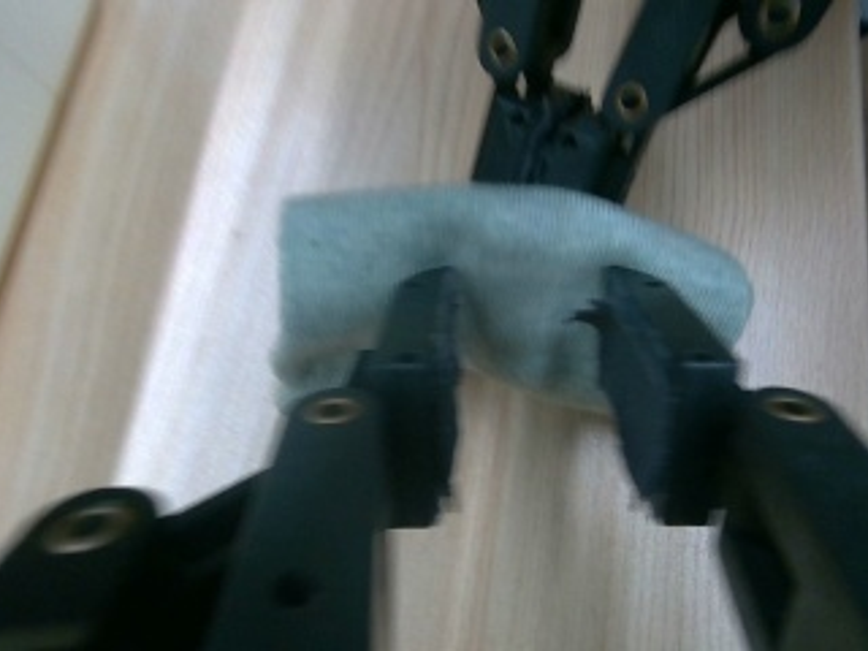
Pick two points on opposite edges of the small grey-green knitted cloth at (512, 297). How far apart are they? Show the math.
Physical size ≈ 3.3 cm
Opposite edges: (512, 380), (513, 187)
Size in the image = √((513 − 512)² + (380 − 187)²) = 193 px
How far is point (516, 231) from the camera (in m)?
0.089
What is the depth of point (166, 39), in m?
0.173
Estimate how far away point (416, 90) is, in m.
0.164
